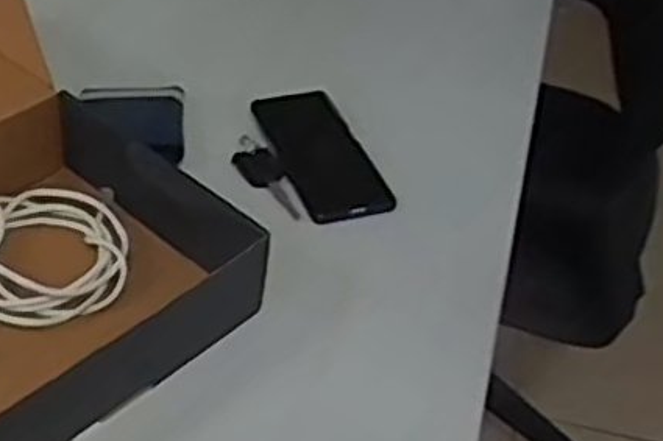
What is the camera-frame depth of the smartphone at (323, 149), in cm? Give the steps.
Edge pixels: (284, 95), (359, 218)
Physical span across the view ≈ 12.8 cm
Span in the image = √((359 - 284)² + (218 - 95)²) = 144 px
Focal length ≈ 980 px
Depth = focal length · physical span / span in the image = 980 · 12.8 / 144 = 87.1 cm
